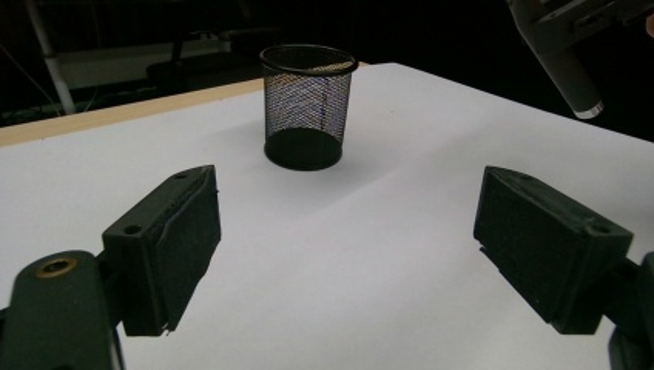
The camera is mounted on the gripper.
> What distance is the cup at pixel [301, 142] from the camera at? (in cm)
31.4 cm
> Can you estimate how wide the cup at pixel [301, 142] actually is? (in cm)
7.4 cm
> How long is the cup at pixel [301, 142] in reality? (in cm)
12.7 cm
